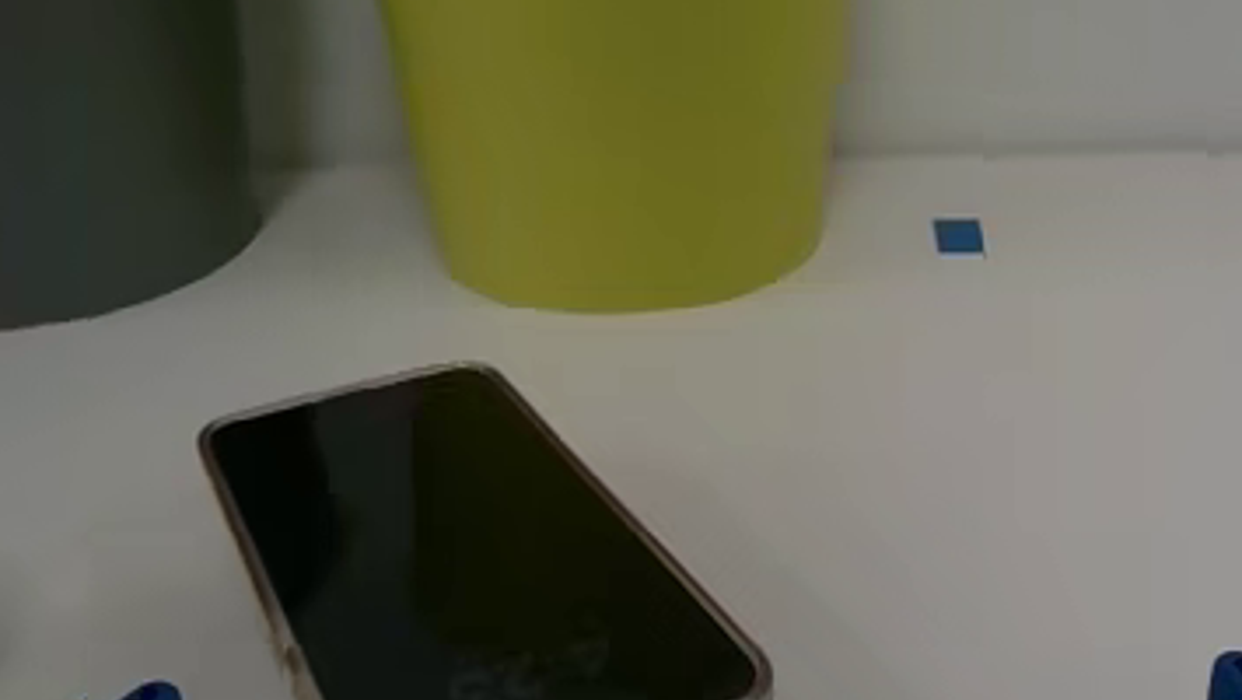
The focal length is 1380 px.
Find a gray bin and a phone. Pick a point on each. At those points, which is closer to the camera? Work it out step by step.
Gray bin: at (54, 71), depth ≈ 47.0 cm
Phone: at (460, 624), depth ≈ 27.0 cm
Depths: 27.0 < 47.0
Closer: phone
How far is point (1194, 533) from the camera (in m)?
0.361
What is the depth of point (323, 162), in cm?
66.4
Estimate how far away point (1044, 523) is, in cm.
36.8
